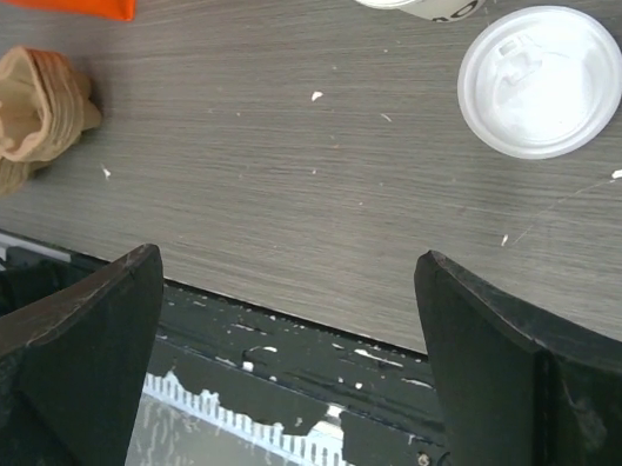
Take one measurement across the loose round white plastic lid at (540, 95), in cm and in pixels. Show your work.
True size ≈ 9.2 cm
Edge pixels: (540, 6), (540, 159)
Size in pixels = 159 - 6 = 153 px
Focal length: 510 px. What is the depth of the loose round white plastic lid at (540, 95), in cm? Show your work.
Distance = focal length × true size / size in pixels = 510 × 9.2 / 153 = 30.7 cm
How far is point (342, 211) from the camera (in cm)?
41.7
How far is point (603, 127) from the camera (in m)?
0.317
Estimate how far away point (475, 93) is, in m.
0.327
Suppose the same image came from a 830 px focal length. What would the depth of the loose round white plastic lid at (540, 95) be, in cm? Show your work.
Distance = focal length × true size / size in pixels = 830 × 9.2 / 153 = 49.9 cm
